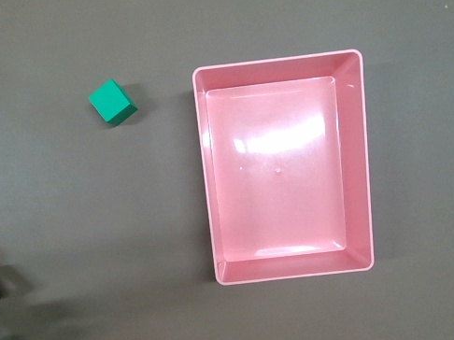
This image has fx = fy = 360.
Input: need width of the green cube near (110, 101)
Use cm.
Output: Close to 5.2 cm.
